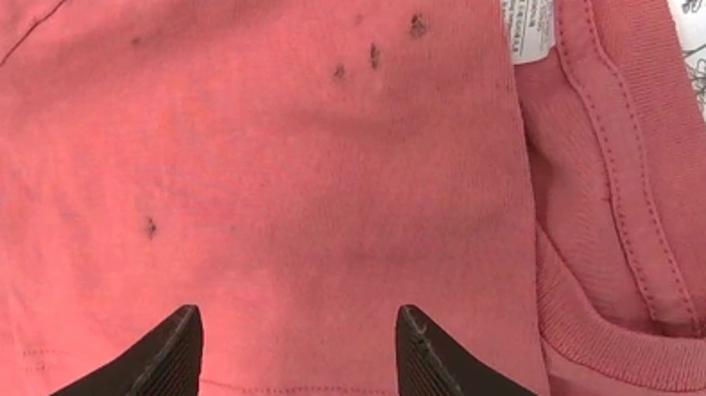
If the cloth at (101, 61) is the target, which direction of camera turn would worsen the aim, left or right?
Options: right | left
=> right
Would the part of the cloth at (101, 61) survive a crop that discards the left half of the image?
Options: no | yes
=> no
